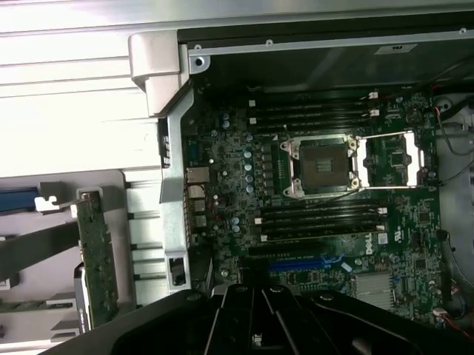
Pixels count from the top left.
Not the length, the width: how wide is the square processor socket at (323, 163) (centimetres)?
Best guess: 5.8 centimetres.
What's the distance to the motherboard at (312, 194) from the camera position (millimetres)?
Somewhere near 352 millimetres.
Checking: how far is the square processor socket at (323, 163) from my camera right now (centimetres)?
About 35.0 centimetres from the camera.
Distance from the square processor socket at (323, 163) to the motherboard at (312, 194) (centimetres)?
About 4.0 centimetres apart.
